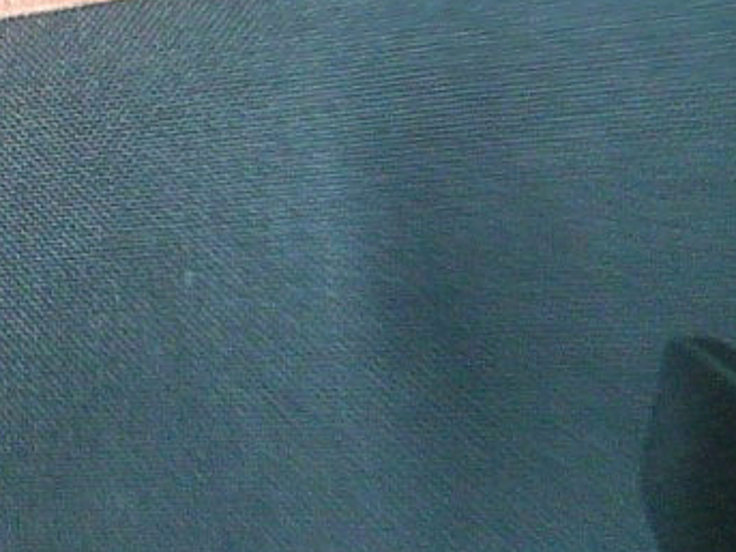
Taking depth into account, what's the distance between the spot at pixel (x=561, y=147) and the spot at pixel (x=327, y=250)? 5.7 cm
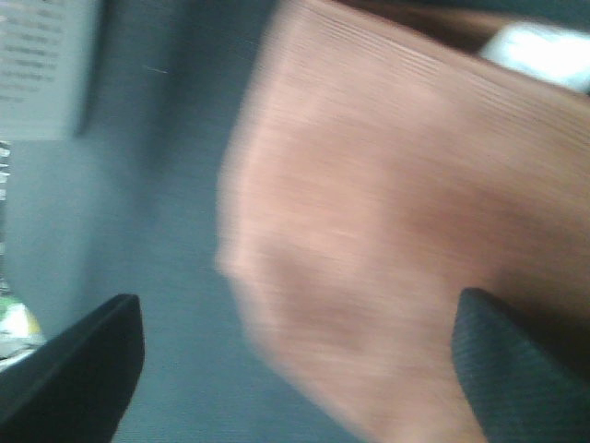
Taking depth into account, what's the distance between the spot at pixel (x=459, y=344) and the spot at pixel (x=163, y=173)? 21.2 cm
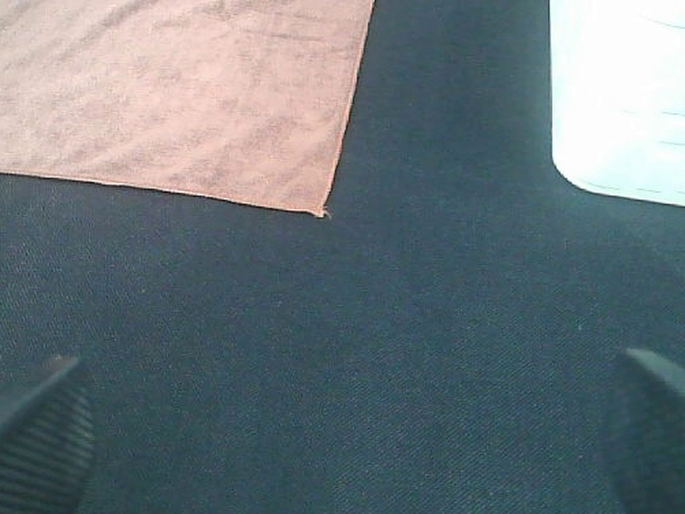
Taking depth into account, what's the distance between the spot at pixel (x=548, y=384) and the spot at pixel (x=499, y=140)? 19.9 cm
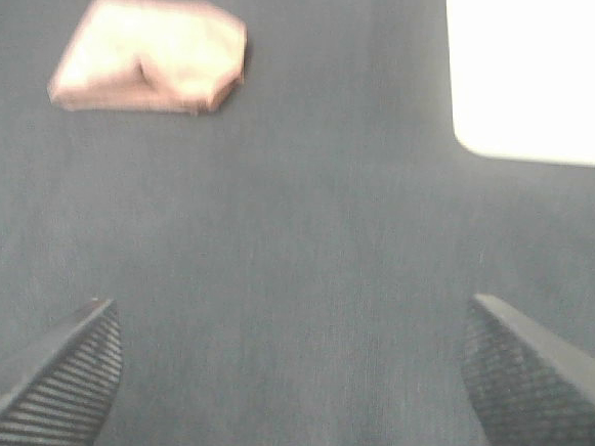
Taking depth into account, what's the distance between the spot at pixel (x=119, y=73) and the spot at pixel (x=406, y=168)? 30.3 cm
